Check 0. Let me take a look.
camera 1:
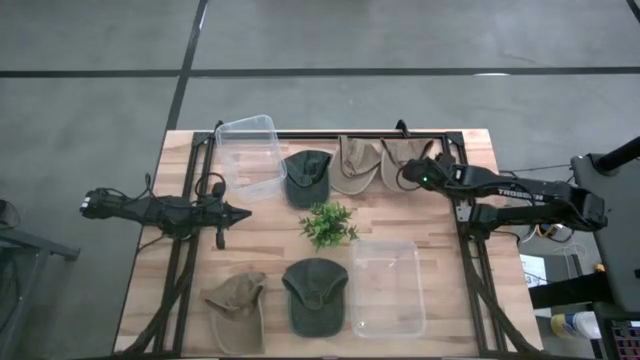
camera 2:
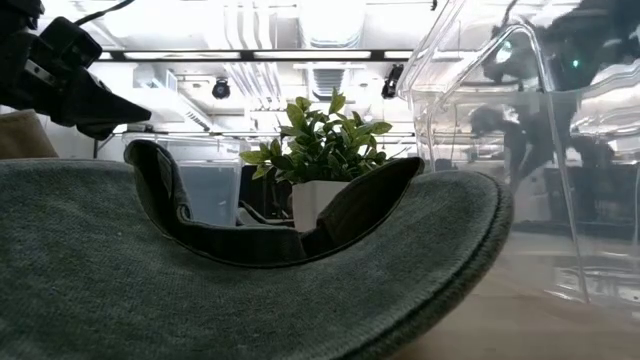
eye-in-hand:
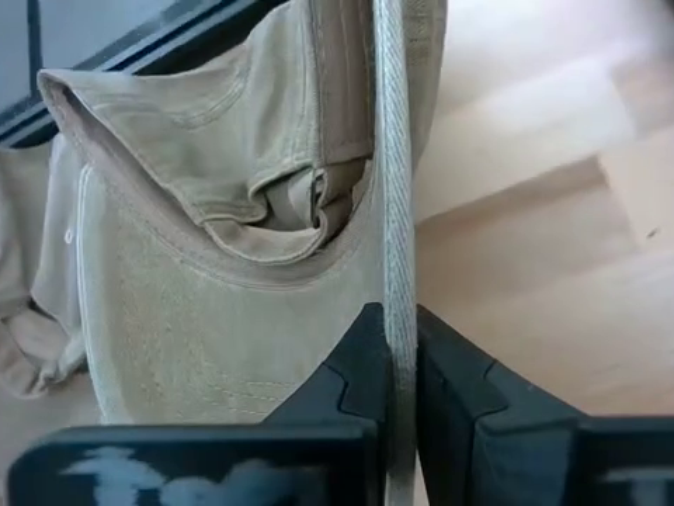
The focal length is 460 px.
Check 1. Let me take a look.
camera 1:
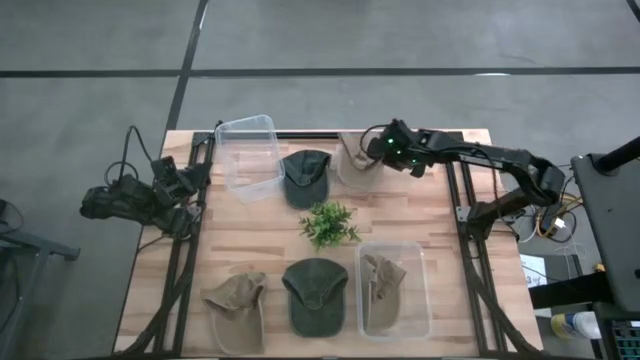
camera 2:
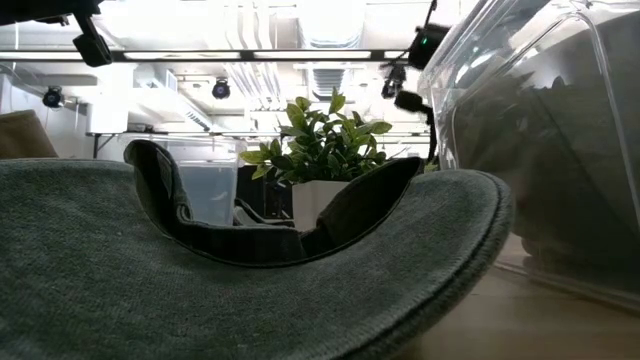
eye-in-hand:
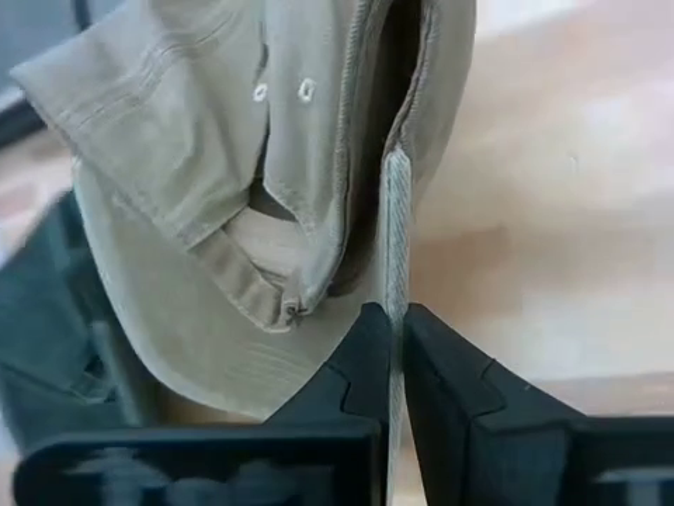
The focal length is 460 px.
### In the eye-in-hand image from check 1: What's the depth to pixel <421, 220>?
Depth: 231 millimeters.

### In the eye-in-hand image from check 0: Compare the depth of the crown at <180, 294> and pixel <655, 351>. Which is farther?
I think the crown at <180, 294>.

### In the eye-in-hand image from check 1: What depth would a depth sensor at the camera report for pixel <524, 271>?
Its depth is about 209 millimeters.

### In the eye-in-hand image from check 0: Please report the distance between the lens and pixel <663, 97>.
Roughly 173 millimeters.

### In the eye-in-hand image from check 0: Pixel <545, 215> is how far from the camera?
That's 184 millimeters.

